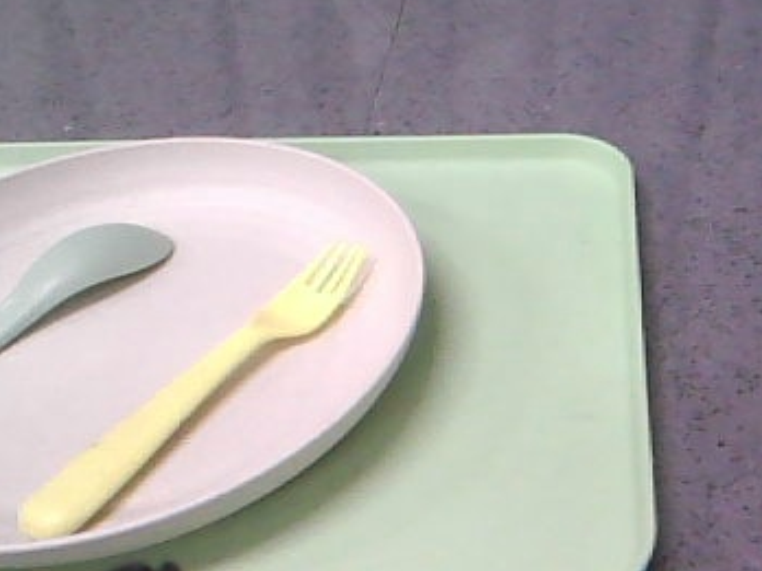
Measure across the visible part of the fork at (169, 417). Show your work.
Real span ~ 16.3 cm
Endpoints: (29, 535), (366, 252)
Span in the image = sqrt((366 - 29)**2 + (535 - 252)**2) = 440 px
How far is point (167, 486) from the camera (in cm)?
35.2
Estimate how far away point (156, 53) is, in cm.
60.8
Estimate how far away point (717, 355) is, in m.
0.394
